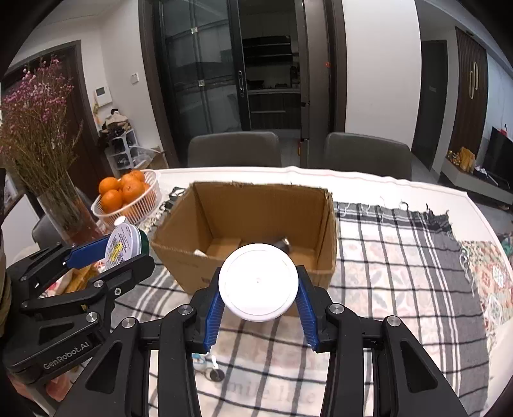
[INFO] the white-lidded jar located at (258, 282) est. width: 39 mm
